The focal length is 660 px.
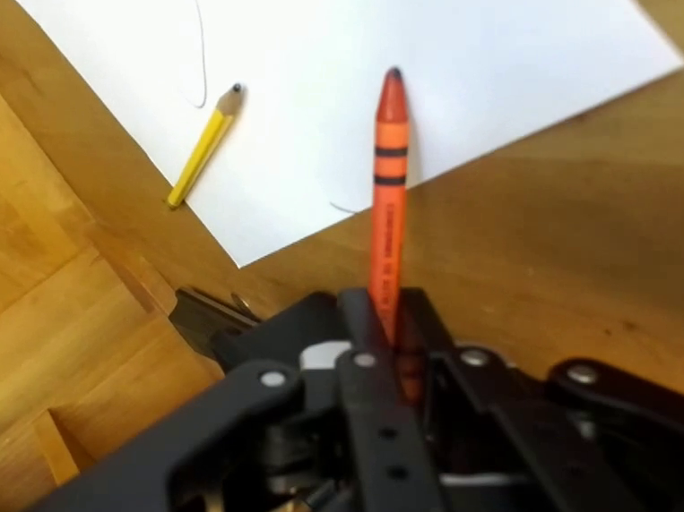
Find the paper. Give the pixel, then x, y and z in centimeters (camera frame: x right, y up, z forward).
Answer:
(480, 38), at (2.5, 4.0, 12.5)

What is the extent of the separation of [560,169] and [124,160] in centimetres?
31.6

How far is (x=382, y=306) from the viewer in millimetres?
163

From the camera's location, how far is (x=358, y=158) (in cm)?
18.6

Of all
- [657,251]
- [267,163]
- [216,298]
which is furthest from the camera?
[216,298]

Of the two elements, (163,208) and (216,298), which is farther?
(216,298)

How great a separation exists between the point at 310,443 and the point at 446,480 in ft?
0.105

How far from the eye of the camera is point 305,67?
17.4 centimetres

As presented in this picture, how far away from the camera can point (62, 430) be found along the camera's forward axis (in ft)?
1.729

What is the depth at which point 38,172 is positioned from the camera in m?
0.617

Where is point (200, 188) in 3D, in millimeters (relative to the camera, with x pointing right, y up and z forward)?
(-69, 33, 314)

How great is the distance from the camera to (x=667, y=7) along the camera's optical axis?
0.097 m

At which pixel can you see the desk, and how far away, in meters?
[587, 252], 0.144 meters

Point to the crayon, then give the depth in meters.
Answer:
[389, 222], 0.154 meters

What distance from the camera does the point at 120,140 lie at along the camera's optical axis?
14.44 inches

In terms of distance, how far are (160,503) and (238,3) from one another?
136 mm

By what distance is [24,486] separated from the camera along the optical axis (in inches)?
21.54

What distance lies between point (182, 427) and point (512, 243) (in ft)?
0.304

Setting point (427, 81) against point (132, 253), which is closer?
point (427, 81)

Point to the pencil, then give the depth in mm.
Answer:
[204, 149], 256 mm

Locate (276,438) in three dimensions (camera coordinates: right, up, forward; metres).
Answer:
(-0.012, -0.032, 0.116)
